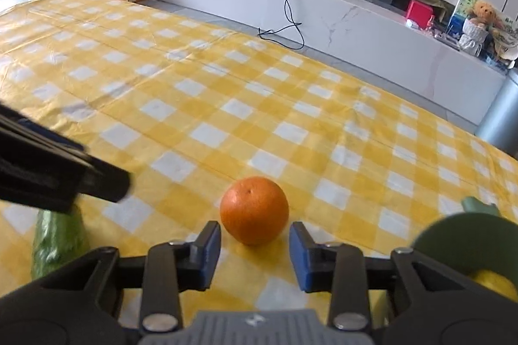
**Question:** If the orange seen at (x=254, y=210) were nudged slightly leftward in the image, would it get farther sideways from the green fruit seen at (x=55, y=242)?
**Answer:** no

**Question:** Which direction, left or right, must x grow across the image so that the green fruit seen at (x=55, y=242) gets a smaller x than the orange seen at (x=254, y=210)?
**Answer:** right

